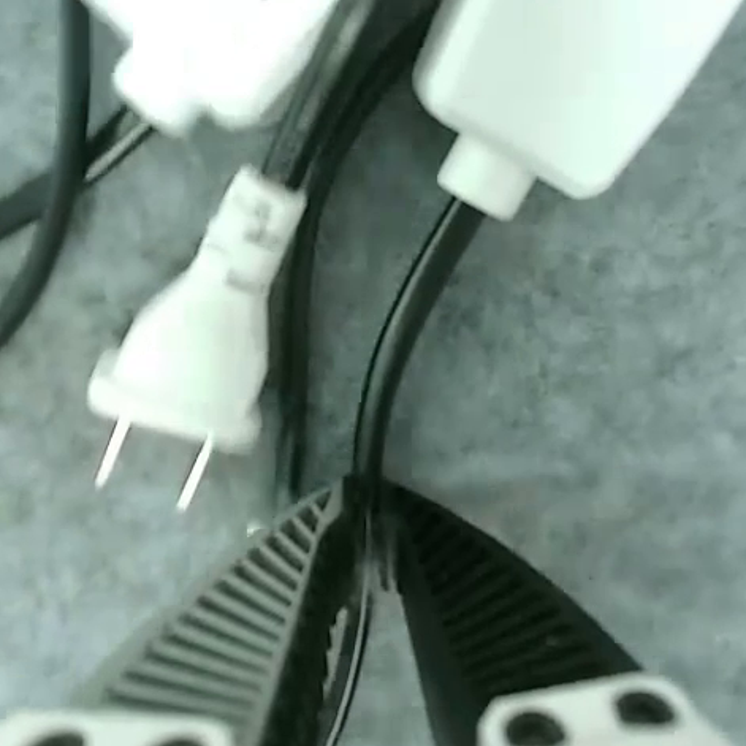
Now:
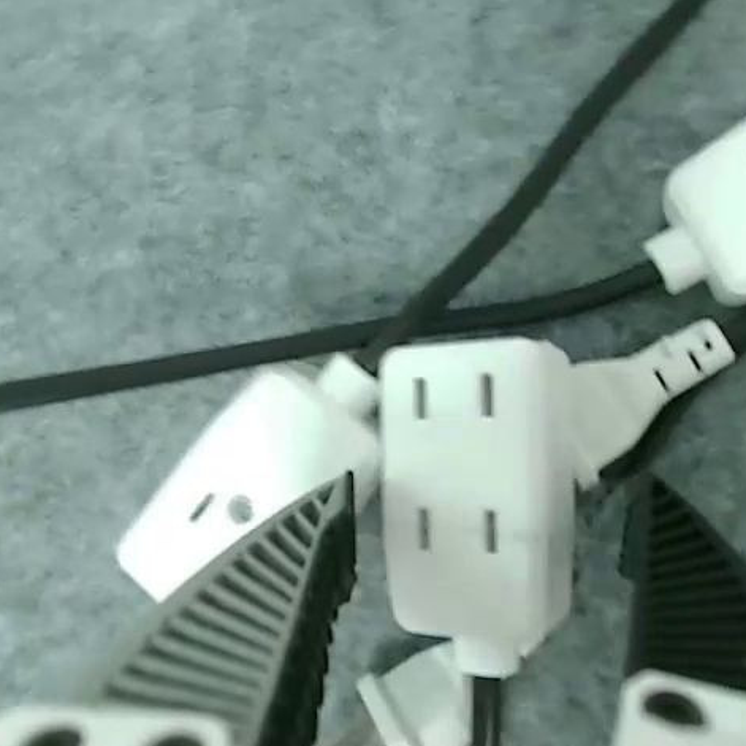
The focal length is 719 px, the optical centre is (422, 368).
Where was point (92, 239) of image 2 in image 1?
out of view
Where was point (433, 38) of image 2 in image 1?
out of view
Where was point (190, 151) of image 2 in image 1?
out of view
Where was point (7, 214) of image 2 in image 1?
out of view
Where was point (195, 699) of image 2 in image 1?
on the gripper
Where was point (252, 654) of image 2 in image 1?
on the gripper
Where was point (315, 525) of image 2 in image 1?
on the gripper
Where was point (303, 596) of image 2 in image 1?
on the gripper
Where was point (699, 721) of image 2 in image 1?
on the gripper
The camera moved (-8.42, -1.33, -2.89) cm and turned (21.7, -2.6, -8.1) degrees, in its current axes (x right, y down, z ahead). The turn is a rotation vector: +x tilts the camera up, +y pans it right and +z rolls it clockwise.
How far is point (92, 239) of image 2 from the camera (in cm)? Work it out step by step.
Same point in image 1: out of view, so can't triangulate
Estimated depth ≈ 16.6 cm
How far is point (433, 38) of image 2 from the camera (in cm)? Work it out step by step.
Same point in image 1: out of view, so can't triangulate
Estimated depth ≈ 16.1 cm
